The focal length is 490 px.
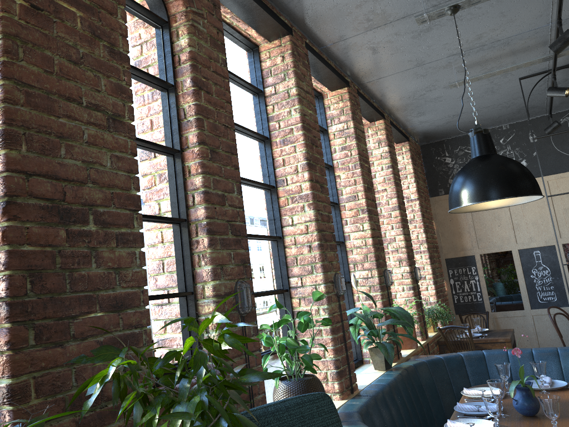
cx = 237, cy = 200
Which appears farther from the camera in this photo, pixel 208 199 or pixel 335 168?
pixel 335 168

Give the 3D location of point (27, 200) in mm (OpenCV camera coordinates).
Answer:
(-578, -1, 1345)

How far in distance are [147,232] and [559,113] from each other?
6374 mm

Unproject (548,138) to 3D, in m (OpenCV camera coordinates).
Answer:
(4.01, -0.81, 6.33)

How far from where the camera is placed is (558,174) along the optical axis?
6.21 metres

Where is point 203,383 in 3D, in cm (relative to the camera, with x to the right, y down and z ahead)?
(-8, 44, 117)

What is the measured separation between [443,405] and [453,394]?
0.46 feet

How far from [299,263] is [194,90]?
56.7 inches

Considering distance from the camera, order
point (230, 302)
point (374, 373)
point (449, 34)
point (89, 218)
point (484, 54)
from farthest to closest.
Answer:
point (484, 54) > point (449, 34) > point (374, 373) > point (230, 302) > point (89, 218)

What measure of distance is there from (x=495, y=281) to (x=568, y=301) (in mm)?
812

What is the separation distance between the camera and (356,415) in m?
2.58

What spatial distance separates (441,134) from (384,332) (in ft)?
13.2

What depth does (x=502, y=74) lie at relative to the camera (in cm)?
483

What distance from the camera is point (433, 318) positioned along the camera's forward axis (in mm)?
5648

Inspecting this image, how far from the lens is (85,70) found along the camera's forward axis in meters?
1.61

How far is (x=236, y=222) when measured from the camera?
2275 millimetres

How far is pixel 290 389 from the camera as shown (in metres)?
2.51

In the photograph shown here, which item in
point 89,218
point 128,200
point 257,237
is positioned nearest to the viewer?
point 89,218

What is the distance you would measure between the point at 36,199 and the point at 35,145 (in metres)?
0.15

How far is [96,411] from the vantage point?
1391mm

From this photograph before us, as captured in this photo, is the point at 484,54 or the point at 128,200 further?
the point at 484,54

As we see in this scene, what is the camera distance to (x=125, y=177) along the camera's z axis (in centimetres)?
168

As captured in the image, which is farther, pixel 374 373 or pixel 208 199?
pixel 374 373
